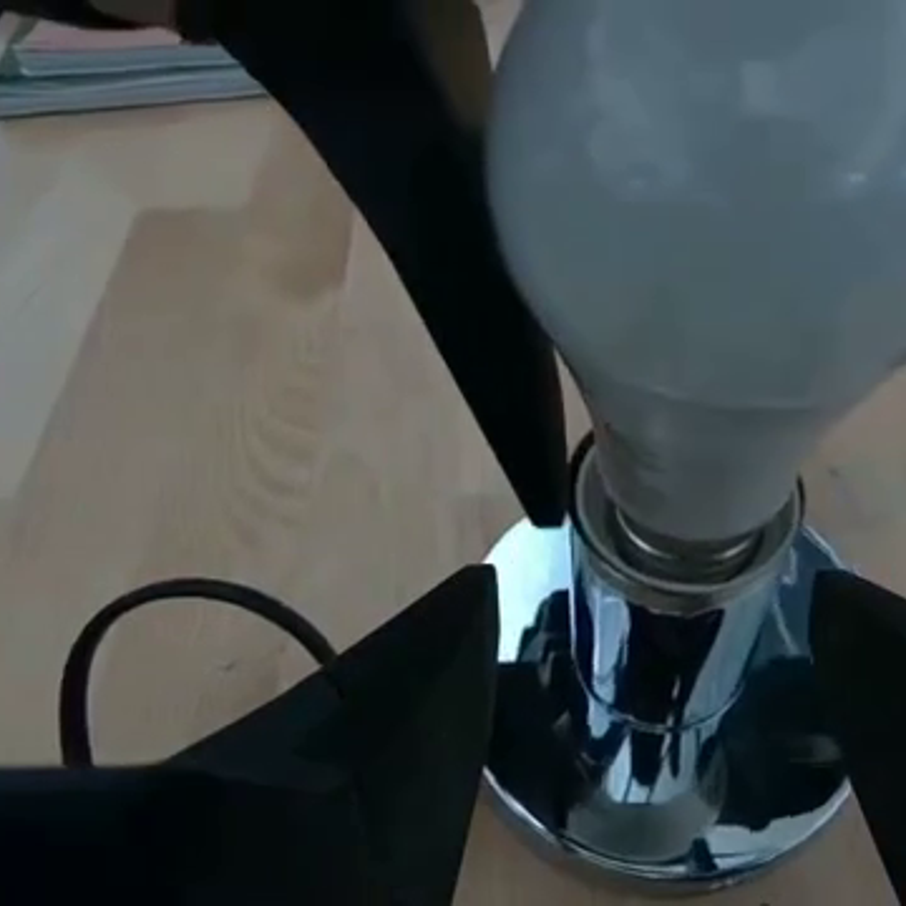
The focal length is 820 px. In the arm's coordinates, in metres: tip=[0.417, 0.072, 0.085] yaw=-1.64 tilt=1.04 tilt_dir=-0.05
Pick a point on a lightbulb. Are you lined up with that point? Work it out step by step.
Lightbulb: at (758, 177)
Spot straight below the gripper: (650, 595)
Gap right in the image: about 0.006 m
Gap up in the image: about 0.004 m
Image right, in the arm's axes = (cos(yaw), sin(yaw)) = (cos(-1.64), sin(-1.64)) = (-0.069, -0.998)
Image up, in the arm's axes = (-sin(yaw), cos(yaw)) = (0.998, -0.069)
Move = gap right * image right + gap up * image up = 0.006 * (-0.069, -0.998) + 0.004 * (0.998, -0.069) = (0.004, -0.006) m
New position = tip + move = (0.417, 0.072) + (0.004, -0.006) = (0.421, 0.066) m
Length of the move = sqrt(0.004^2 + (-0.006)^2) = 0.007 m
Lined up (within 0.02 m)? 0.007 < 0.02, so yes
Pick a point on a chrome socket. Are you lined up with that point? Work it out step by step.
Chrome socket: at (675, 660)
Spot straight below the gripper: (650, 595)
Gap right in the image: about 0.006 m
Gap up in the image: about 0.008 m (measured in the arm's xy plane; from this camera angle, the point appears below the landing spot)
Image right, in the arm's axes = (cos(yaw), sin(yaw)) = (cos(-1.64), sin(-1.64)) = (-0.069, -0.998)
Image up, in the arm's axes = (-sin(yaw), cos(yaw)) = (0.998, -0.069)
Move = gap right * image right + gap up * image up = 0.006 * (-0.069, -0.998) + 0.008 * (0.998, -0.069) = (0.008, -0.007) m
New position = tip + move = (0.417, 0.072) + (0.008, -0.007) = (0.425, 0.065) m
Length of the move = sqrt(0.008^2 + (-0.007)^2) = 0.011 m
Lined up (within 0.02 m)? 0.011 < 0.02, so yes
